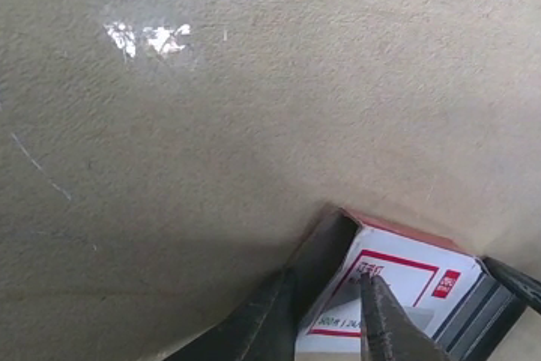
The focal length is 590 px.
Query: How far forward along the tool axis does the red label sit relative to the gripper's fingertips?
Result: 0.023 m.
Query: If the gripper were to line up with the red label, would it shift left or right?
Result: Right.
